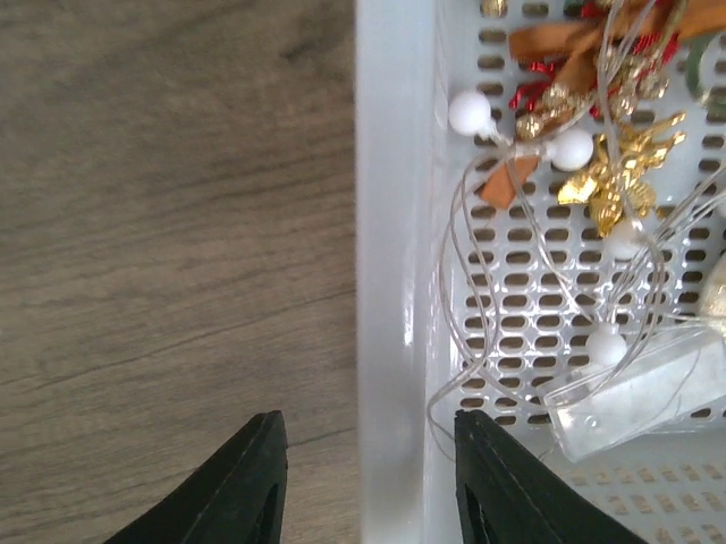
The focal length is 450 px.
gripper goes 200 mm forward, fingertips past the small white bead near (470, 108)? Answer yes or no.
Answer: yes
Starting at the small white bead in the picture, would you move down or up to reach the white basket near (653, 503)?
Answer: down
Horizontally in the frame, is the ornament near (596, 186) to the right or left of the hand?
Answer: right
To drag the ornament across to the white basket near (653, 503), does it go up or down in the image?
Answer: down
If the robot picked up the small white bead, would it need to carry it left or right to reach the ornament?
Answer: right
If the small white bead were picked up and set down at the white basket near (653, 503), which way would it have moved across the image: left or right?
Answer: right
